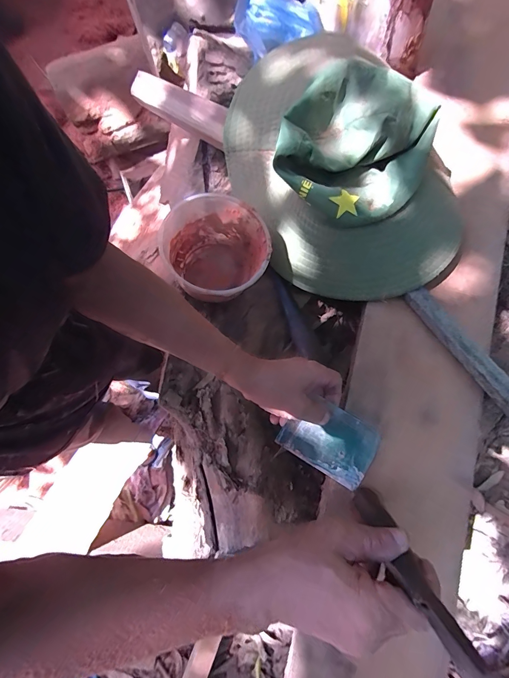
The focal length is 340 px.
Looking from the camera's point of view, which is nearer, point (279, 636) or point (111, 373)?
point (111, 373)

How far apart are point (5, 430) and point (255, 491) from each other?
1.150ft

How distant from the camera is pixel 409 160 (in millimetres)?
399

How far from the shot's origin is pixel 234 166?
0.467m

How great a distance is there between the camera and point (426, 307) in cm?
43.0

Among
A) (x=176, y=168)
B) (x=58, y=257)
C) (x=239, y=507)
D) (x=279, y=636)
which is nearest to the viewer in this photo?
(x=58, y=257)

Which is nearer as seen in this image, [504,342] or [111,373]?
[504,342]

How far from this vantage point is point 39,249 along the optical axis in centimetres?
27.2

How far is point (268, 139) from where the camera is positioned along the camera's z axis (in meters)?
0.434

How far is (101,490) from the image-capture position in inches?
45.74

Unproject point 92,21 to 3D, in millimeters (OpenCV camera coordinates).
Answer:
(-825, -1626, 1743)

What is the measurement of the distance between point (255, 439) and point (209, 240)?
306 mm

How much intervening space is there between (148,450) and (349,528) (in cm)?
109.4

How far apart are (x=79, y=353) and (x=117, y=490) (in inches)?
33.97

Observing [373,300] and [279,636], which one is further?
[279,636]

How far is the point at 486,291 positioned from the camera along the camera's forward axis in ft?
1.479

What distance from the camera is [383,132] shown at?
38.0 cm

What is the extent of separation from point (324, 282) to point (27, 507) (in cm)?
123.7

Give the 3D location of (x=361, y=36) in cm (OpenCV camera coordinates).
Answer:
(14.7, -41.5, 46.7)

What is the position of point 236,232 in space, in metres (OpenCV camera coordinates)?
(-0.025, -0.153, 0.489)

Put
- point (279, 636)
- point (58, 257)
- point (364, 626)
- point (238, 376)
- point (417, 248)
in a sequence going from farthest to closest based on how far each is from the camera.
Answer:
point (279, 636) → point (417, 248) → point (238, 376) → point (58, 257) → point (364, 626)

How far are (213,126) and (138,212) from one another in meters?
0.730

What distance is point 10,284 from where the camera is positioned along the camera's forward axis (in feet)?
0.846
